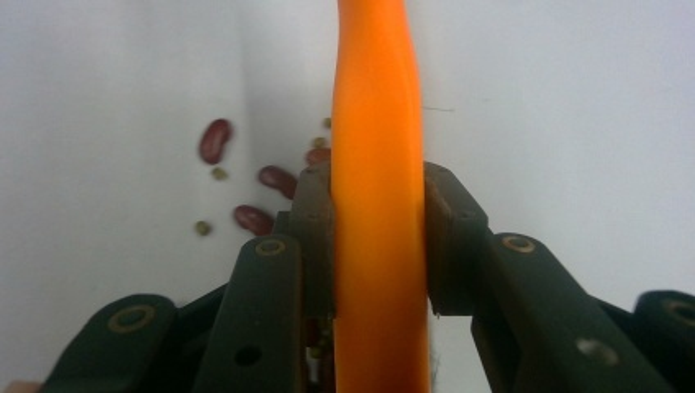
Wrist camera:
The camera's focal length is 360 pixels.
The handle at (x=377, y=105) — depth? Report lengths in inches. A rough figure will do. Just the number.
3
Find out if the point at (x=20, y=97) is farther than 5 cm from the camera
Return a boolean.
True
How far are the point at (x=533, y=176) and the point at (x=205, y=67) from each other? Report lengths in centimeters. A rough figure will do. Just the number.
16
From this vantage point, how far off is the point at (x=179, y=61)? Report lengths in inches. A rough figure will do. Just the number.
5
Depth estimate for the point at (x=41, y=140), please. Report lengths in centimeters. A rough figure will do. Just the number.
11
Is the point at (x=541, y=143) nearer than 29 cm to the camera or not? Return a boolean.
True
